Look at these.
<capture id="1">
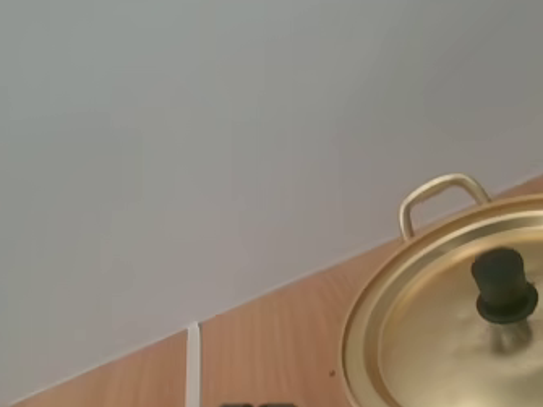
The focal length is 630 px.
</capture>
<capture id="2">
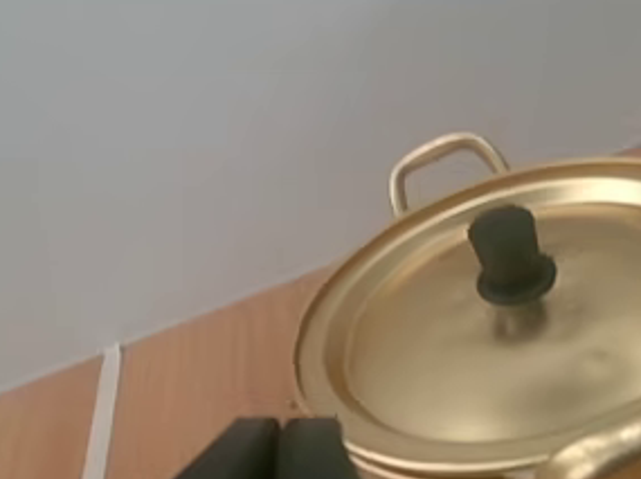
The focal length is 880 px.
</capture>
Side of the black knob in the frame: right.
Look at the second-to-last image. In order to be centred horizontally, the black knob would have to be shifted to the left.
